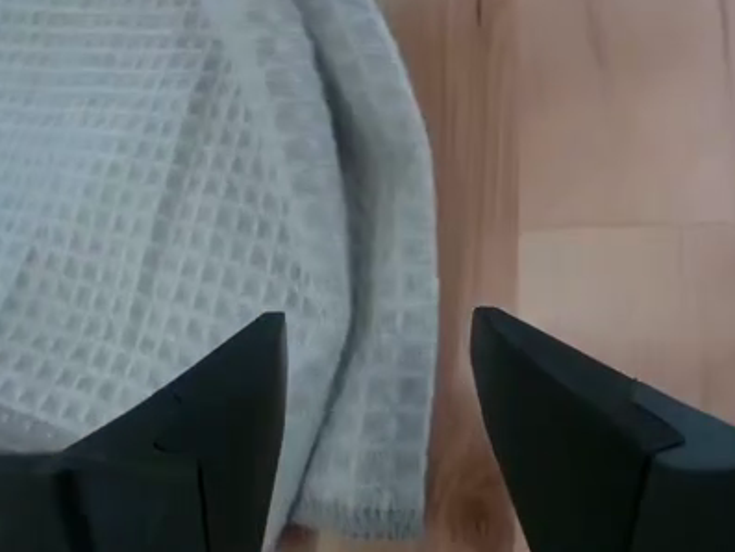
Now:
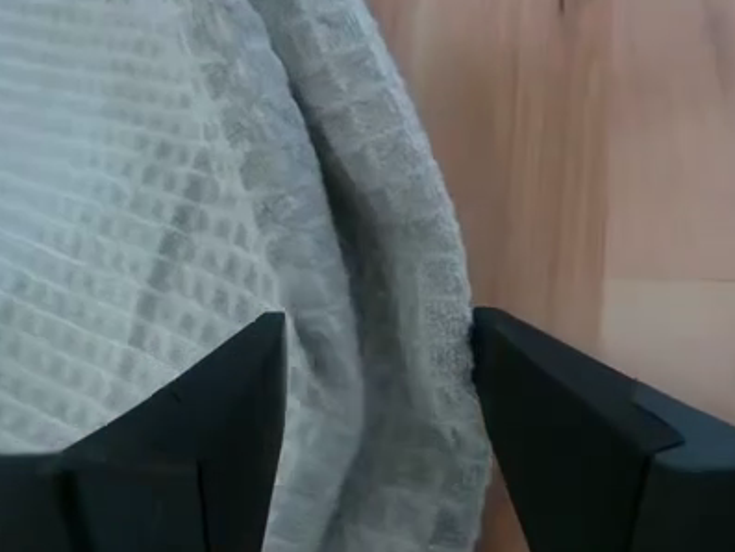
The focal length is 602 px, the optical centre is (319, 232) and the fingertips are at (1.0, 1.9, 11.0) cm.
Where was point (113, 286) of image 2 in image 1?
[118, 249]
